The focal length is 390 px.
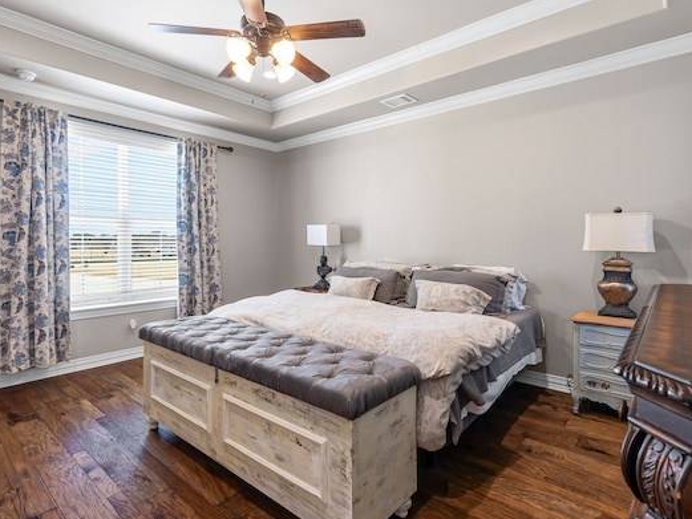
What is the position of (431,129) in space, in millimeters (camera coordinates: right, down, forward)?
(868, -1339, 4030)

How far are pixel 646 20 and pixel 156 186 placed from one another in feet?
14.7

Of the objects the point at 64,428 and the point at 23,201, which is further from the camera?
the point at 23,201

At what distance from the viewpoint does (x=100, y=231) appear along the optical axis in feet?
12.7

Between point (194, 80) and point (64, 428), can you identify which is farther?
point (194, 80)

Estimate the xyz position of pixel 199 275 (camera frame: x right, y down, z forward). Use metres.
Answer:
(-1.73, 0.19, 4.52)

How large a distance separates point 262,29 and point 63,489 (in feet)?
8.84

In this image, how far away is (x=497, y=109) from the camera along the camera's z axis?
360cm

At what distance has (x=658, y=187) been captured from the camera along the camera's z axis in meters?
2.92

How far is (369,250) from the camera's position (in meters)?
4.59

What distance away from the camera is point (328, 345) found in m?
2.18

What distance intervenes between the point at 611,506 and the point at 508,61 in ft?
9.72

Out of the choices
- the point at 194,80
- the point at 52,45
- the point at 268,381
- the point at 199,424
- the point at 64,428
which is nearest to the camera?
the point at 268,381

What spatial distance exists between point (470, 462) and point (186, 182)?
3.93 m

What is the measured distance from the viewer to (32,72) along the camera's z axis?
310cm

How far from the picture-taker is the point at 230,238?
499 cm

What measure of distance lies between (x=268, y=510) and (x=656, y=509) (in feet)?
5.97

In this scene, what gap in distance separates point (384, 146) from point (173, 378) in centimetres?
324

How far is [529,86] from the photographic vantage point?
3.41 meters

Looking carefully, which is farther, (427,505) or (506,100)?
(506,100)

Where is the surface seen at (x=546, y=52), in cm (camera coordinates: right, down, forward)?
(148, -154, 294)

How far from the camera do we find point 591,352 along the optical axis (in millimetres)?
2802

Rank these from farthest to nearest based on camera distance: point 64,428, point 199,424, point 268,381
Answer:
point 64,428
point 199,424
point 268,381
